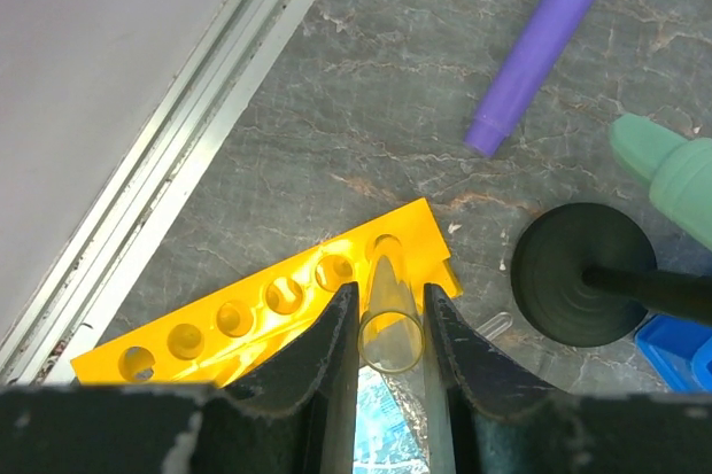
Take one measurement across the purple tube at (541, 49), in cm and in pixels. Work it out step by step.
Actual size ≈ 3.1 cm
Edge pixels: (520, 36), (556, 59)
Apparent size = √((556 - 520)² + (59 - 36)²) = 43 px
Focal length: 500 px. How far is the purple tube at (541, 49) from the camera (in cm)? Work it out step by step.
Distance = focal length · actual size / apparent size = 500 · 3.1 / 43 = 36.0 cm
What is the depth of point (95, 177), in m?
0.393
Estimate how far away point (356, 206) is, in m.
0.381
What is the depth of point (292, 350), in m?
0.095
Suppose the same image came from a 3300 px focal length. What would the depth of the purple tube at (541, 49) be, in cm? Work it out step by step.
Distance = focal length · actual size / apparent size = 3300 · 3.1 / 43 = 237.9 cm
